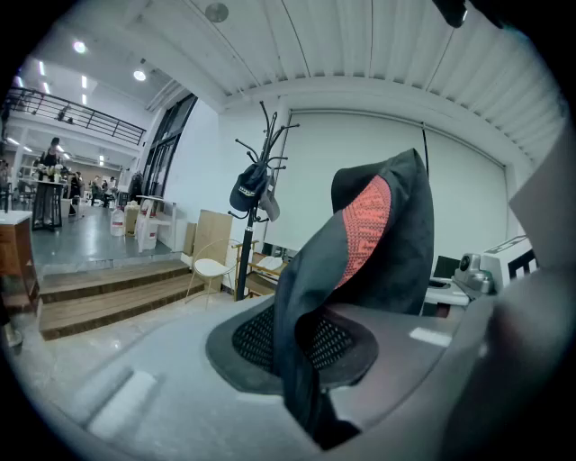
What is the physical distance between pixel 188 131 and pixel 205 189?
1.75 m

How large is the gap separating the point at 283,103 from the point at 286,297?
7.007 ft

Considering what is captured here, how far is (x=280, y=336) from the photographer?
0.07 m

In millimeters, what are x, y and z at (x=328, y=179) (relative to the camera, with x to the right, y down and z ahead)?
(453, -544, 1426)

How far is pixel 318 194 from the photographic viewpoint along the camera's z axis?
1465 millimetres

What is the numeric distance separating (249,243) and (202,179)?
172.3 centimetres

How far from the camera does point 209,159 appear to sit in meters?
1.80

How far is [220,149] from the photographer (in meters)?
1.73

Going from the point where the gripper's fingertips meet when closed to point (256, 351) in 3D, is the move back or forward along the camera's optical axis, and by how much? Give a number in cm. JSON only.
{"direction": "back", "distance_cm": 4.3}

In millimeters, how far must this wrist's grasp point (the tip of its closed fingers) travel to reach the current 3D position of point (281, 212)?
1519

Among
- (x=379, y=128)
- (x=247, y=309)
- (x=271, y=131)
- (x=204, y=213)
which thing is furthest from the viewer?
(x=204, y=213)

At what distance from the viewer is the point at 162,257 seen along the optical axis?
59.89 inches

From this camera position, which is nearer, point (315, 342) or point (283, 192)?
point (315, 342)

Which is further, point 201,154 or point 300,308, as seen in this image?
point 201,154

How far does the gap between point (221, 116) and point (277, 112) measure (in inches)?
45.30

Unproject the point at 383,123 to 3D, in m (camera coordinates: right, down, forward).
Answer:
(1.164, -1.276, 1.202)

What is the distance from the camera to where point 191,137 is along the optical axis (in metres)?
2.04

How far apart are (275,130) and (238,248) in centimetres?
142.0

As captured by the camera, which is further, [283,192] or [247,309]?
[283,192]

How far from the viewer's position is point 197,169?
6.155 feet

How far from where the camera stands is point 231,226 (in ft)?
5.21

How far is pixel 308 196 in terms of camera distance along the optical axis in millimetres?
1503

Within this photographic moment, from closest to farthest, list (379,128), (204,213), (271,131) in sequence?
(271,131) < (379,128) < (204,213)

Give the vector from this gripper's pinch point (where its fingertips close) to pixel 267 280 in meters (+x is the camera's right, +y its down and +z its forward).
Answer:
(-0.226, 0.506, 1.288)

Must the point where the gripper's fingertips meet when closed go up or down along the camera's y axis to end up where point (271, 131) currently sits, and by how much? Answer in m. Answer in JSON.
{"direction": "up", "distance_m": 0.647}

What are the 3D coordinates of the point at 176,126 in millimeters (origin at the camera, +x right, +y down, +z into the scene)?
(-3325, -3059, 2797)

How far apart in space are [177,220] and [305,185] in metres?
1.91
